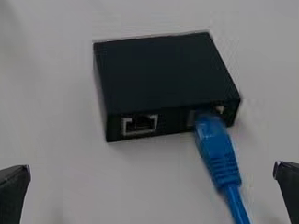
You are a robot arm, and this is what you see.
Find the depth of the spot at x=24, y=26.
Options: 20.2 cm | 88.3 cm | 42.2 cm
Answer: 20.2 cm
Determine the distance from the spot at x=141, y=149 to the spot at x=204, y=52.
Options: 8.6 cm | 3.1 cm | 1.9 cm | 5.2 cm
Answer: 5.2 cm
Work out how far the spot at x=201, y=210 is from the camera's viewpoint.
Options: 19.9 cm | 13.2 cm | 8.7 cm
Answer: 13.2 cm
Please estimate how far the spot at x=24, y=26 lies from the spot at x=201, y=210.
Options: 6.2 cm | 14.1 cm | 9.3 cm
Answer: 14.1 cm
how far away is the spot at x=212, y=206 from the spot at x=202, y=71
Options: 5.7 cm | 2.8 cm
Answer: 5.7 cm
